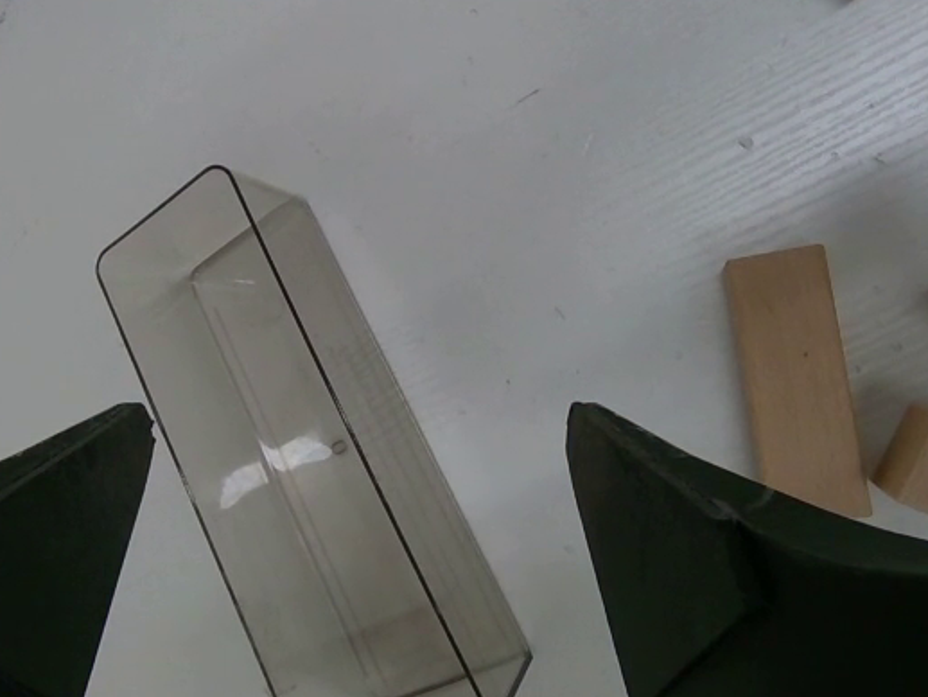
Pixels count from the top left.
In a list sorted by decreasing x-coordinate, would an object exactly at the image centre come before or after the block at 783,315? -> after
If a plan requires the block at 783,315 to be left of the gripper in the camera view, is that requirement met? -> no
